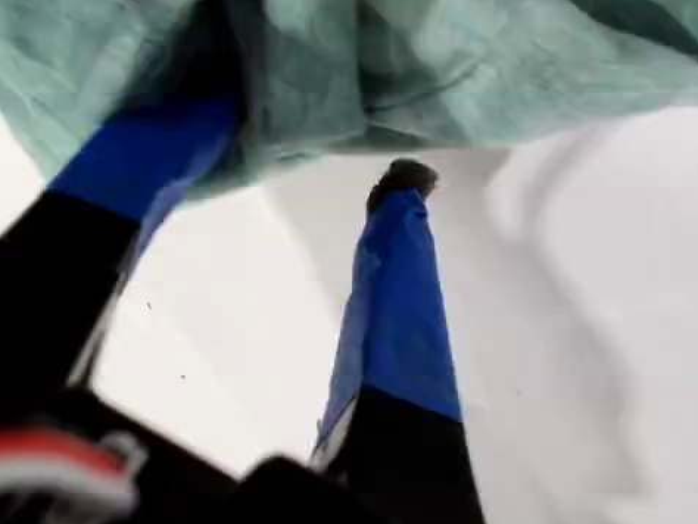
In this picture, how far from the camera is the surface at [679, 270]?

Estimated at 6.4 inches.

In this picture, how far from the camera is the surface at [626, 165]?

Estimated at 5.9 inches.

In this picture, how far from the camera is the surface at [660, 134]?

Estimated at 5.6 inches.

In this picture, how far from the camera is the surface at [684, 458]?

Estimated at 7.9 inches.

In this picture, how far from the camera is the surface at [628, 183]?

Estimated at 6.0 inches.

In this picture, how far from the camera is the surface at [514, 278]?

Estimated at 7.0 inches.

